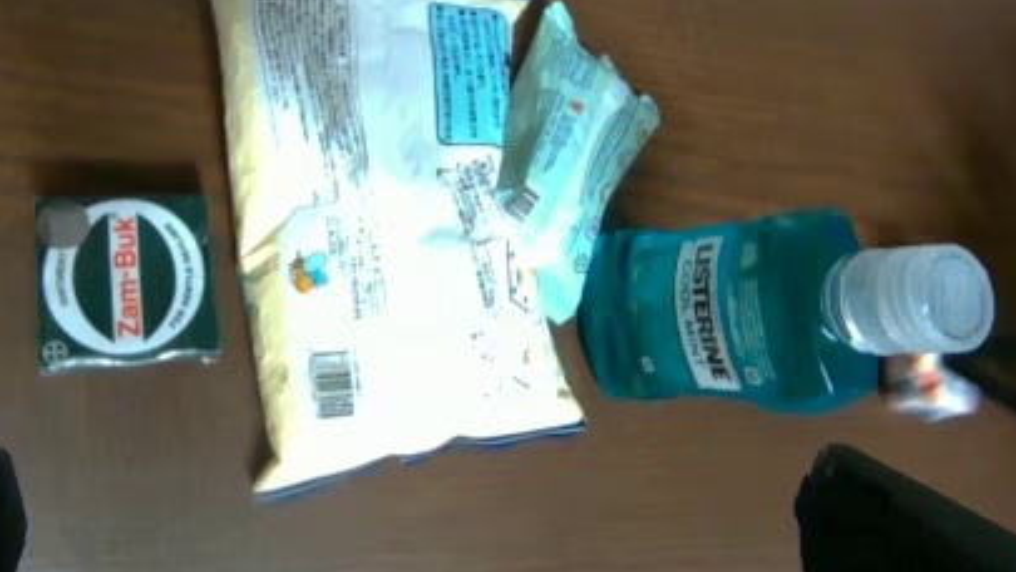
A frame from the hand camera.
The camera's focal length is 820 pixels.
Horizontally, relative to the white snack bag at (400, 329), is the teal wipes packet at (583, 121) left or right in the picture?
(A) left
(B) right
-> B
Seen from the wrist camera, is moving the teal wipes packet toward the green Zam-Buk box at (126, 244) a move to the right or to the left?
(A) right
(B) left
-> B
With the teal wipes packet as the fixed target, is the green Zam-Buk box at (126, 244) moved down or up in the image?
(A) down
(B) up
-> B
